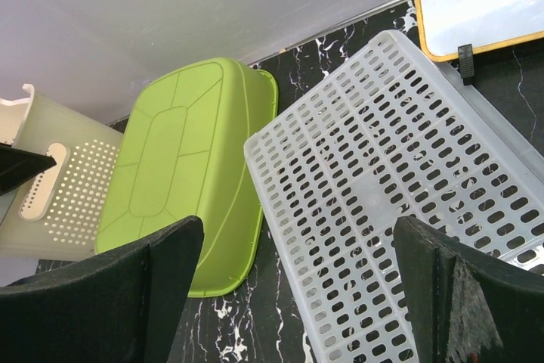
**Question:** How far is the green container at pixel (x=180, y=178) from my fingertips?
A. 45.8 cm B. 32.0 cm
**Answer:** B

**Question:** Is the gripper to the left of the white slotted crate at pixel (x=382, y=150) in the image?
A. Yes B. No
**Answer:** A

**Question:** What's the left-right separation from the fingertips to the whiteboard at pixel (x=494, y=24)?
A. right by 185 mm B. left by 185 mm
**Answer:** A

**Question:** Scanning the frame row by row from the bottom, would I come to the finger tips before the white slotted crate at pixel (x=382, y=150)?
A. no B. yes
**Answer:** B

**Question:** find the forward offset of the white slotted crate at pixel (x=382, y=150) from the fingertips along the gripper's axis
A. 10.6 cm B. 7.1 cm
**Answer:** A

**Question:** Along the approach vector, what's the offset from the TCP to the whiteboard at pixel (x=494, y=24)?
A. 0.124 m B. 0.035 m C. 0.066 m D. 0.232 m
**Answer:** D

